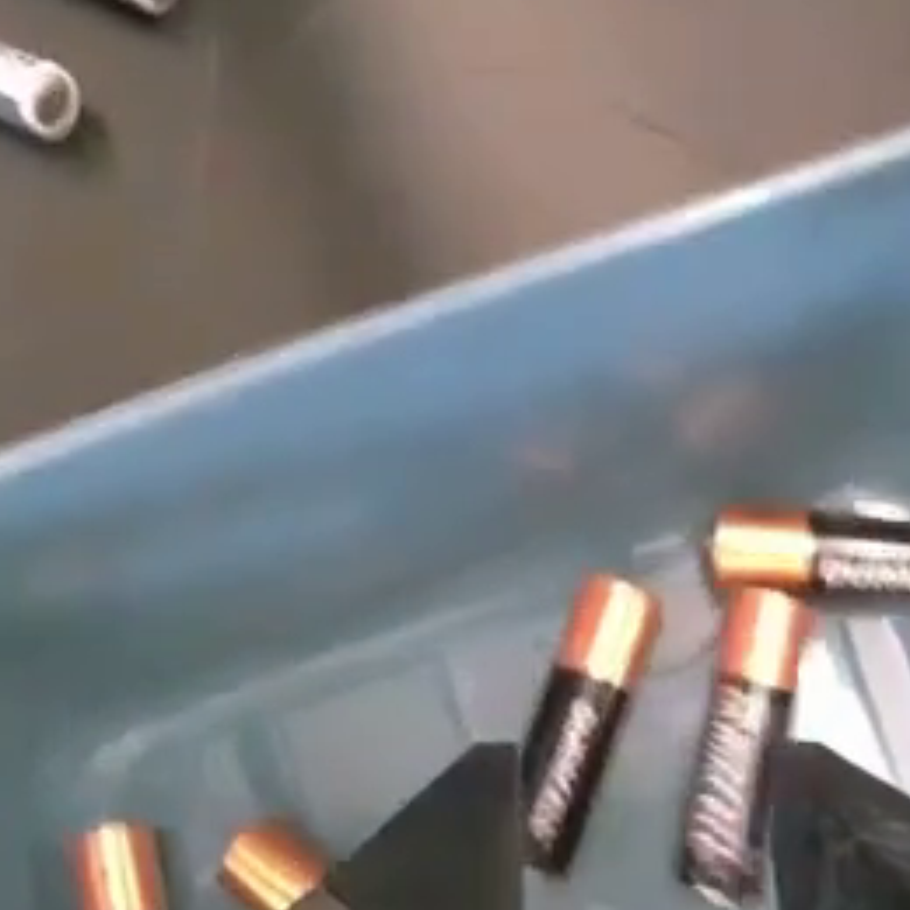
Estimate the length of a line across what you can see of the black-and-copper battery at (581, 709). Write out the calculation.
Real size ≈ 4.6 cm
Edge pixels: (529, 850), (629, 581)
Size in the image = √((629 − 529)² + (850 − 581)²) = 287 px
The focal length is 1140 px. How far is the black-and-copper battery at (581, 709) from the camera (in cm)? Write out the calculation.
Distance from the camera = focal length × real size / size in the image = 1140 × 4.6 / 287 = 18.3 cm
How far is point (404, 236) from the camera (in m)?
0.23
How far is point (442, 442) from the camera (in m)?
0.16
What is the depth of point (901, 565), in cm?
18.5
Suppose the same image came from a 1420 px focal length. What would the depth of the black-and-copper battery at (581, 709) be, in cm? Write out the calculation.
Distance from the camera = focal length × real size / size in the image = 1420 × 4.6 / 287 = 22.8 cm
